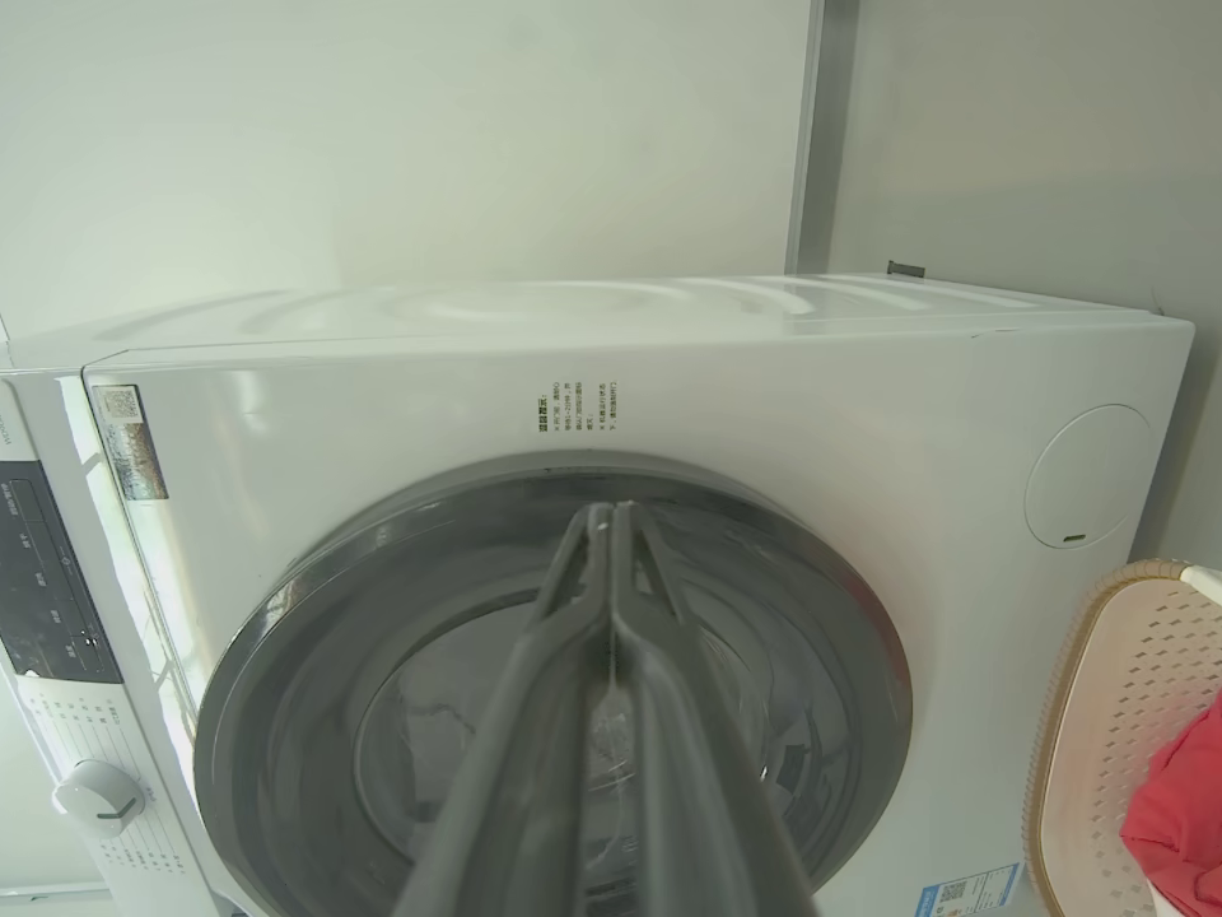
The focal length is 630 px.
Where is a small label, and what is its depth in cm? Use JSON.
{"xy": [579, 403], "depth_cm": 38.0}
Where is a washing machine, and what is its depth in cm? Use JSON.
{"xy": [262, 482], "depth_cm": 37.2}
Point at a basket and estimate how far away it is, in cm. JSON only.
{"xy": [1190, 628], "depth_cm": 38.1}
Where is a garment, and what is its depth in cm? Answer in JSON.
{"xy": [1213, 832], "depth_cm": 36.9}
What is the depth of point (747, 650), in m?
0.449
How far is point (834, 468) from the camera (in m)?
0.421
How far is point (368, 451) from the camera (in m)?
0.374
